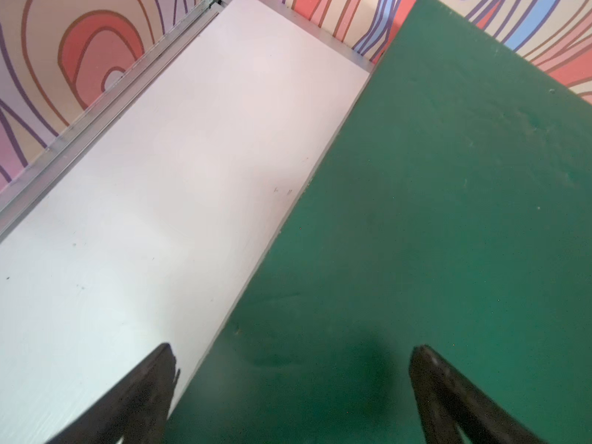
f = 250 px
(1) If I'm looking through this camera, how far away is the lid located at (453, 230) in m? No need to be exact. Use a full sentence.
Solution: In camera coordinates, the lid located at (453, 230) has a depth of 0.12 m.
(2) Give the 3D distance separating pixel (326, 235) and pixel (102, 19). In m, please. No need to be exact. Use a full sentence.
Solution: The 3D distance between pixel (326, 235) and pixel (102, 19) comes to 0.31 m.
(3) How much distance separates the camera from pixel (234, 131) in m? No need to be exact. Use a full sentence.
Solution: The distance from the camera to pixel (234, 131) is 0.25 m.
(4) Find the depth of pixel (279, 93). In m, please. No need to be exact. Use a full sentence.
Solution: The camera sees pixel (279, 93) at a depth of 0.27 m.
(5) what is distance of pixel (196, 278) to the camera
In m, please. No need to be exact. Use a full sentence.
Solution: The camera is separated from pixel (196, 278) by 0.21 m.
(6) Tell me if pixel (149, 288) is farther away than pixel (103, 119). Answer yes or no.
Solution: No.
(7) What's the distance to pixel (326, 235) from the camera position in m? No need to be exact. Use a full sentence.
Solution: From where the picture was taken, pixel (326, 235) is about 0.11 m away.
